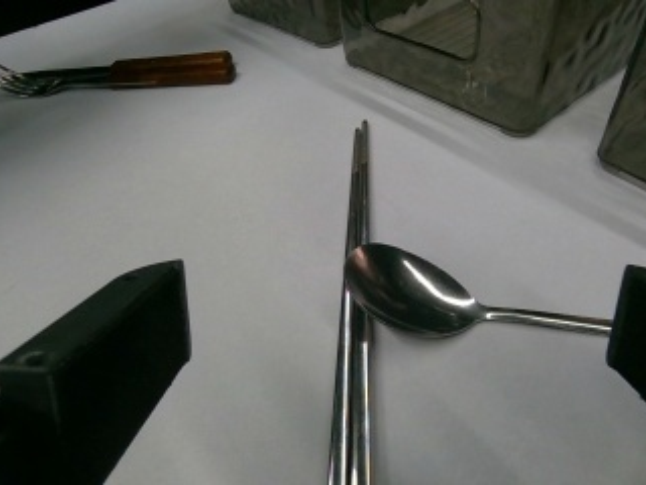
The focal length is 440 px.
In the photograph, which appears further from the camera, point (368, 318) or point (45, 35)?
point (45, 35)

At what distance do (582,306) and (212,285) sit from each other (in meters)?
0.145

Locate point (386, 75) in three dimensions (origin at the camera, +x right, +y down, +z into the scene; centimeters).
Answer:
(4.1, -10.6, 27.8)

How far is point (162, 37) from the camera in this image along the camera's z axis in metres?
0.402

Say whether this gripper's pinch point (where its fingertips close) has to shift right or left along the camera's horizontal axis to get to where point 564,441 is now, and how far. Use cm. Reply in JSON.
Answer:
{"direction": "right", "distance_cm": 5.4}

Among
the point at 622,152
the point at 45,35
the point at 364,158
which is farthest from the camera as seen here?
the point at 45,35

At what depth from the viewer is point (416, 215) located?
0.642ft

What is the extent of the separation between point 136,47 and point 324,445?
38.3 centimetres

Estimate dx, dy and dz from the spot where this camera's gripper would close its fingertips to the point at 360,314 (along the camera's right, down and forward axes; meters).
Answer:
(-0.002, 0.020, 0.052)

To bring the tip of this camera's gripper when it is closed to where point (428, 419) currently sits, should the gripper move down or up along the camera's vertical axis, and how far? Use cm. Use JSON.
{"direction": "down", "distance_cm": 4.9}

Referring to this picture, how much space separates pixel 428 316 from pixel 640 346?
7.6cm

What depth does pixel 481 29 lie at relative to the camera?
0.202 metres

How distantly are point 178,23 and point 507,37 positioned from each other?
1.097ft

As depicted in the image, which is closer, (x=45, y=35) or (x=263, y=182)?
(x=263, y=182)

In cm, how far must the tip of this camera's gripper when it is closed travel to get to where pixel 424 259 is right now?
5.9

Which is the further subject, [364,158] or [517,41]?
[364,158]

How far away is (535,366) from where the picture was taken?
13.9 cm

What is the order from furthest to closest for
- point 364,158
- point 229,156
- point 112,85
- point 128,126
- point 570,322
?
1. point 112,85
2. point 128,126
3. point 229,156
4. point 364,158
5. point 570,322

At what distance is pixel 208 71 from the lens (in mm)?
316

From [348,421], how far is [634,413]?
8.6 centimetres

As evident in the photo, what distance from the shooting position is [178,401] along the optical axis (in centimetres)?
15.6

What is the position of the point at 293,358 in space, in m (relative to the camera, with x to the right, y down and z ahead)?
(-0.010, 0.042, 0.159)

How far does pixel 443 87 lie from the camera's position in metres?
0.243

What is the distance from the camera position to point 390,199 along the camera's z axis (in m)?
0.206

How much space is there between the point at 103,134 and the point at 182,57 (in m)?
0.081

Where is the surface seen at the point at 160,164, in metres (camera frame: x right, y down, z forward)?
(-0.093, -0.045, 0.261)

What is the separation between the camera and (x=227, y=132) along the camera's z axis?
0.272 meters
